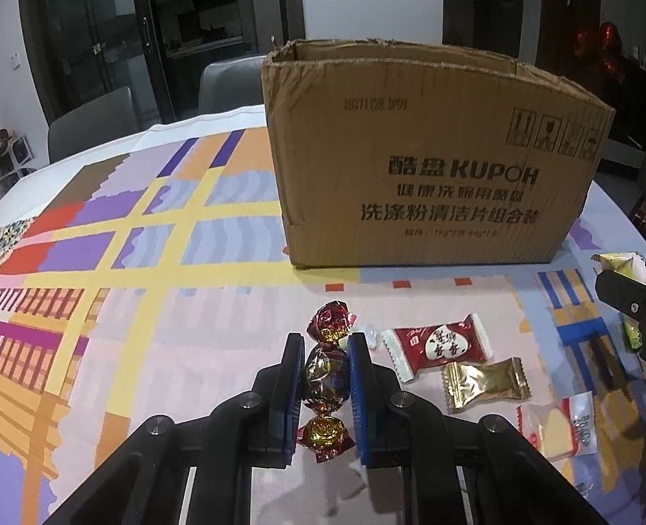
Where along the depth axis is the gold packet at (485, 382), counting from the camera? 0.151m or so.
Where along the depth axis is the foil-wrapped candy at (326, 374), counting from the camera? 0.100m or so.
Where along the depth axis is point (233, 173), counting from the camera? 0.357m or so.
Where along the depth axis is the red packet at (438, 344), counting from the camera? 0.164m or so.
